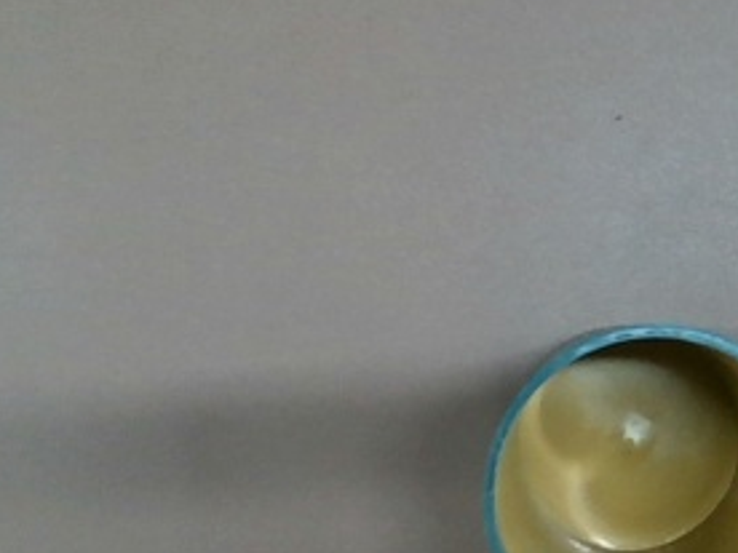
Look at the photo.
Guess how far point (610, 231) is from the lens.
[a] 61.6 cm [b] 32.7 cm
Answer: b
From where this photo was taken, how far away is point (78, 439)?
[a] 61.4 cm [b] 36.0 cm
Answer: b
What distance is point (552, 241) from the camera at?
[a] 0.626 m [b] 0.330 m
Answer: b
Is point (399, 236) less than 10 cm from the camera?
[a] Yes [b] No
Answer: b
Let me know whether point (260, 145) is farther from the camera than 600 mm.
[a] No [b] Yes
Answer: a
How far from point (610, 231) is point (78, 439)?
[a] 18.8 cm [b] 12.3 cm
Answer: a
